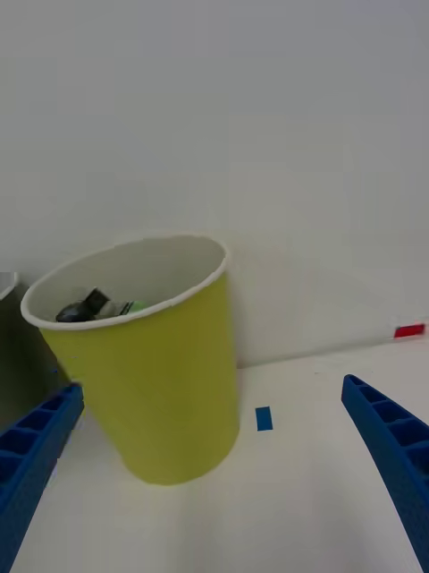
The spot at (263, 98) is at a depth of 14.8 inches.
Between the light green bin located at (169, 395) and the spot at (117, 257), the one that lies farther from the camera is the spot at (117, 257).
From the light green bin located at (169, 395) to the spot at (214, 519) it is 5.5 inches.
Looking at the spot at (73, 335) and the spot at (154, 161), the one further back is the spot at (154, 161).
